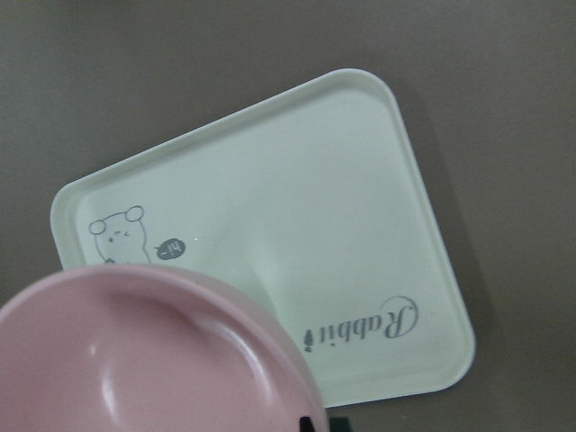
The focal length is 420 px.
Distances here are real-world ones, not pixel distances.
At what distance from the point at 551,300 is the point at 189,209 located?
25.8 cm

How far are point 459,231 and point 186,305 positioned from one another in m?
0.178

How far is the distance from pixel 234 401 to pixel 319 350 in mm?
121

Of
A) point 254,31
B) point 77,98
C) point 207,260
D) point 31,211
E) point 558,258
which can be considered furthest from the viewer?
point 31,211

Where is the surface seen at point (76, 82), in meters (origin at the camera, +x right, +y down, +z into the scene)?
(-0.184, -0.114, 0.358)

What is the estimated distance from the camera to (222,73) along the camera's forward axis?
31.5 centimetres

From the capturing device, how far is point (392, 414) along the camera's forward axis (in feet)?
0.959

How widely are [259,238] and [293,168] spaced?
0.192ft

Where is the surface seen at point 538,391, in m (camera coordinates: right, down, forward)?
(0.158, 0.112, 0.262)

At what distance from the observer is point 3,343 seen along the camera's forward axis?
7.12 inches

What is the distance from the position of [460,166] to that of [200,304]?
7.21 inches

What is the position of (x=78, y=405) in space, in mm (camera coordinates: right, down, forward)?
(-99, 89, 194)

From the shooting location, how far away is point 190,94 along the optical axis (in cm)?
32.5

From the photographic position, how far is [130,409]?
195 millimetres

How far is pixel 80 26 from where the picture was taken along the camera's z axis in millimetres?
353

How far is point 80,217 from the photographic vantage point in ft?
1.198

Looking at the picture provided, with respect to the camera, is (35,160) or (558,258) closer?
(558,258)

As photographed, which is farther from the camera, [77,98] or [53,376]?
[77,98]

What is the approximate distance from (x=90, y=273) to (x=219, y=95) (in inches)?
7.11

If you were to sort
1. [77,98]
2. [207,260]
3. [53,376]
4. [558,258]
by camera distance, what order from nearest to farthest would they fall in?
[53,376] < [558,258] < [207,260] < [77,98]

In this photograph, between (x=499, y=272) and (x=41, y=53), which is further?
(x=41, y=53)

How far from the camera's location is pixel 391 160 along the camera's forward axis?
27.9 centimetres

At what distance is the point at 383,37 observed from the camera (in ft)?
0.908
